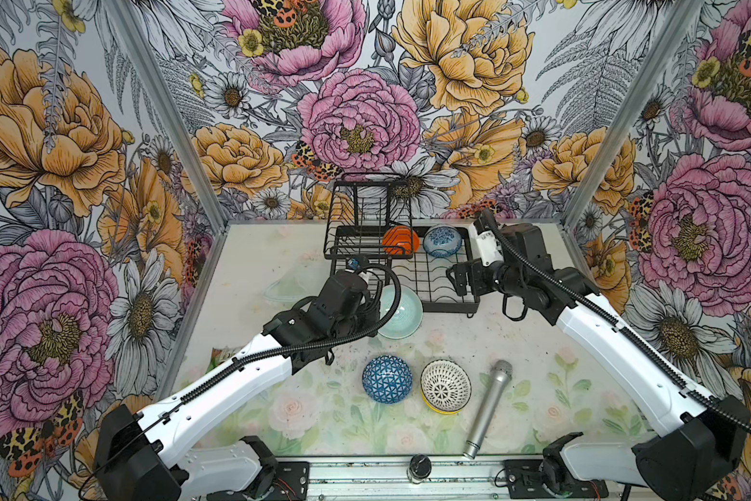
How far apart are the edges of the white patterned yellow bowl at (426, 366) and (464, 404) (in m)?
0.113
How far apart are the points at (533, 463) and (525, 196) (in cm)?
78.6
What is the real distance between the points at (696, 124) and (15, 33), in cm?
125.8
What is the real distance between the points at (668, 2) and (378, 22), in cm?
62.9
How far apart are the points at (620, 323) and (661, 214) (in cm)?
56.3
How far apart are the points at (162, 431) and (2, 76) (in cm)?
58.4
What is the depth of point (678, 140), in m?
0.827
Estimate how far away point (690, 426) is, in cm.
39.7
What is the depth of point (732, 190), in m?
0.701
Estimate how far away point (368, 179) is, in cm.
114.9
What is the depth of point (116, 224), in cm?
78.4
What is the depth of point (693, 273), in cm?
78.9
